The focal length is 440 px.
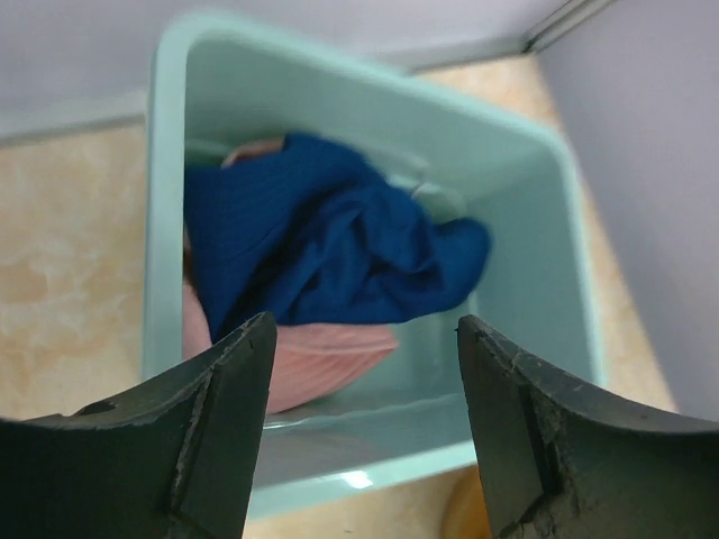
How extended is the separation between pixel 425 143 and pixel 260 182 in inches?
4.62

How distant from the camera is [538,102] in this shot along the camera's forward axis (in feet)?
1.845

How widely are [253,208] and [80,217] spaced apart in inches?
5.02

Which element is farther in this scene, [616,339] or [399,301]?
[616,339]

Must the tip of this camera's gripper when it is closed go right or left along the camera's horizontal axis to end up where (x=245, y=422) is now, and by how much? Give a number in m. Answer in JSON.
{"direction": "left", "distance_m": 0.032}

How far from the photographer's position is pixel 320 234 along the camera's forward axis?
0.253m

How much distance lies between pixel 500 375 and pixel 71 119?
0.309 metres

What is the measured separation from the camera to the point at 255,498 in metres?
0.166

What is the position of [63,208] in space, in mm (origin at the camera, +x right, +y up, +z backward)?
(-186, 38, -268)

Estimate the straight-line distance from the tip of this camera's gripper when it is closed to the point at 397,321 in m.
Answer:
0.163

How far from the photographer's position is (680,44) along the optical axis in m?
0.522

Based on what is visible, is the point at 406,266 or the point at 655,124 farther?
the point at 655,124

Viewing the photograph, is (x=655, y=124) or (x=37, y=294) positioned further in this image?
(x=655, y=124)

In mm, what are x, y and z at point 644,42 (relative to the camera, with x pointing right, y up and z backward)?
(351, 287, -546)

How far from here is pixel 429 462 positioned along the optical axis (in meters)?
0.209

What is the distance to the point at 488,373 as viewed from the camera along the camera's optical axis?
0.370ft

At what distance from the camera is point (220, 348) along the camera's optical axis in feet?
0.368

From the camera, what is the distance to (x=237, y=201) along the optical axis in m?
0.222

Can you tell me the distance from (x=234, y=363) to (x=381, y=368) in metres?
0.259

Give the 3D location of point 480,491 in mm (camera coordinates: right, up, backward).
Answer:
(100, -191, -377)

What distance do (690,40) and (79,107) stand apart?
2.094ft

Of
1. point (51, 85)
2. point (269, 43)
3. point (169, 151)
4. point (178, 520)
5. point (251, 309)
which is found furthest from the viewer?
point (51, 85)

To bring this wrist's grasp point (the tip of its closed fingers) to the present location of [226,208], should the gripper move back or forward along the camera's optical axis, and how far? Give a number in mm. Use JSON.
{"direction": "forward", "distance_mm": 68}

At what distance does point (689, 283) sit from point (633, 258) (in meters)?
0.081

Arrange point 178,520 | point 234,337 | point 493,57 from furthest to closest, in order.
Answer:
point 493,57 → point 234,337 → point 178,520

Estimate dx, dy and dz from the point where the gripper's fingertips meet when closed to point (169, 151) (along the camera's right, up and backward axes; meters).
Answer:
(-0.076, 0.065, -0.018)

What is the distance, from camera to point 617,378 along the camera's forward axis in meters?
0.552
